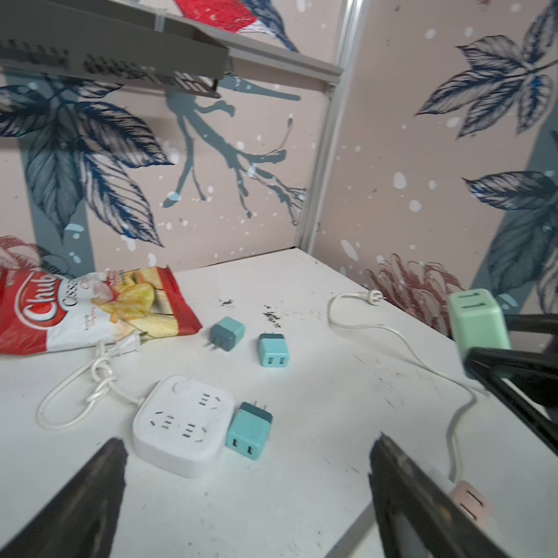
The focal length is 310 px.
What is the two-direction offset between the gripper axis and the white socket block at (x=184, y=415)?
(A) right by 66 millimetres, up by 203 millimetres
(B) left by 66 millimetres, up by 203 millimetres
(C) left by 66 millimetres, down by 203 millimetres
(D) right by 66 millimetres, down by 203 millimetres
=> C
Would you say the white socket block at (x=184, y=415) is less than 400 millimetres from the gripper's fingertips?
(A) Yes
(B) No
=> A
